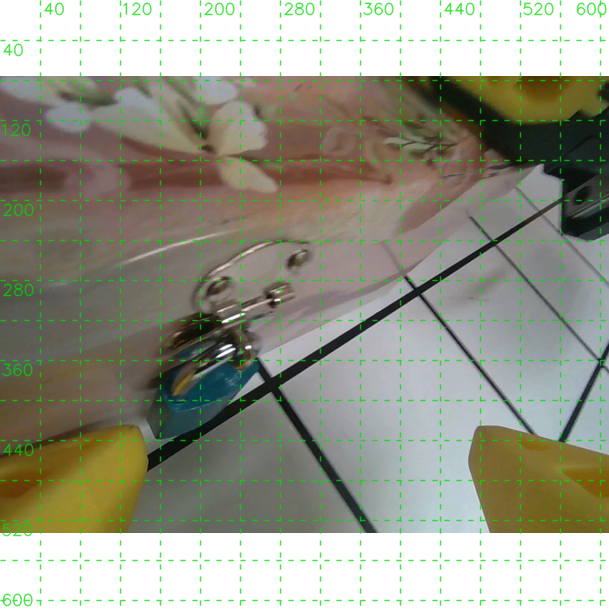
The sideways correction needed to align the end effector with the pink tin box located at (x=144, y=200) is 2 cm to the left.
